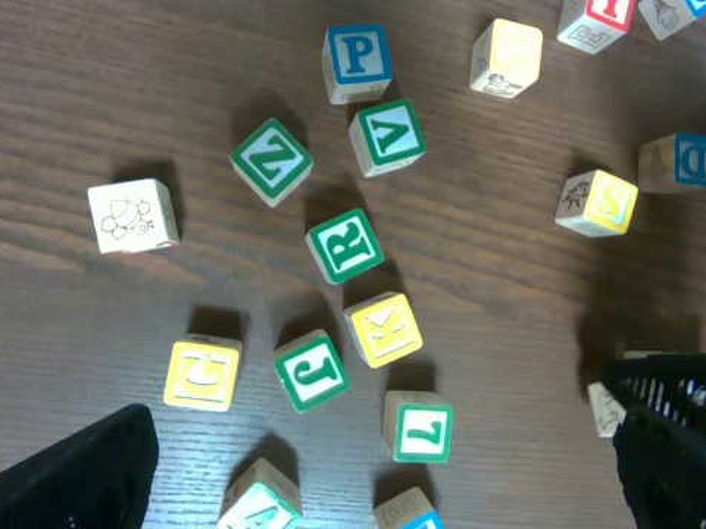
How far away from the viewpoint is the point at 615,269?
29.8 cm

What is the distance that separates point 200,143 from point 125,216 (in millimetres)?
60

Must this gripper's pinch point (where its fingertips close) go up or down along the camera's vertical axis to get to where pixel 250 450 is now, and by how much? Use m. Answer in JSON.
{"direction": "down", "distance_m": 0.067}

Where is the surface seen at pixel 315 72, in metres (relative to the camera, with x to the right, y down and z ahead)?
(-0.021, -0.108, 0.270)

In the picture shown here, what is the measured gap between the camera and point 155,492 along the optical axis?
0.832 ft

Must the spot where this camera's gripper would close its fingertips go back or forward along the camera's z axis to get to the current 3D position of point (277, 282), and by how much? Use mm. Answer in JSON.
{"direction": "forward", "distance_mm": 170}

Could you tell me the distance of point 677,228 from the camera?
0.306 m

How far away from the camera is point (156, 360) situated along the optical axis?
25.5cm

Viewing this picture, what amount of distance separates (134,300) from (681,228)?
34.1cm

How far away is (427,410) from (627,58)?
0.262 m

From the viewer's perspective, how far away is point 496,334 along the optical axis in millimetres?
284

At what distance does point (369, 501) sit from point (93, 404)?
15.7 centimetres

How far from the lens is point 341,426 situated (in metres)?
0.269

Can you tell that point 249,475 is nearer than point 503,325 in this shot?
Yes

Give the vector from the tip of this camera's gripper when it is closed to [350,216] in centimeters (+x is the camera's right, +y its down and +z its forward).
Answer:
(-0.6, -5.8, 14.6)

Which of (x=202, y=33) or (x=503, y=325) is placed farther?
(x=503, y=325)

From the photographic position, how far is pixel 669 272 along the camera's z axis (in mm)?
304

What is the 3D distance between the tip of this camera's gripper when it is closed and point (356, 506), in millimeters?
203

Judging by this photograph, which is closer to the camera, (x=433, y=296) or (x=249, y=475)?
(x=249, y=475)

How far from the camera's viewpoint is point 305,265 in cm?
26.7

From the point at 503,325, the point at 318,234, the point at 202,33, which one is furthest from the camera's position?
the point at 503,325

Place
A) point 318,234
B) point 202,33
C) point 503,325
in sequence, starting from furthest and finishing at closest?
point 503,325 → point 202,33 → point 318,234

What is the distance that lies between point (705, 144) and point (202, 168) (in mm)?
296

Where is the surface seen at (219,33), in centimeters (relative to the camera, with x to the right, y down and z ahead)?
(-7.2, -12.6, 26.3)

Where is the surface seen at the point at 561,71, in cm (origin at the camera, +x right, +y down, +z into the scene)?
(13.2, -12.3, 29.4)

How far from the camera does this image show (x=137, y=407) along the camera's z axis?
0.311 ft

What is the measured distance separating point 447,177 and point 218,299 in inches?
5.81
